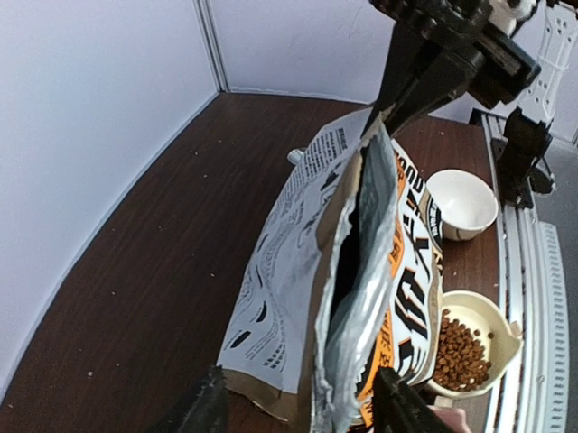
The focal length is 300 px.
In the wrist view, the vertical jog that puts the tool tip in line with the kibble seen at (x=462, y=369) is 7.0in down.
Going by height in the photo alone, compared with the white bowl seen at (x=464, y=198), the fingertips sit lower.
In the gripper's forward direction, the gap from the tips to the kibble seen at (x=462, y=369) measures 5.1in.
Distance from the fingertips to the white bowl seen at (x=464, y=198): 17.5in.
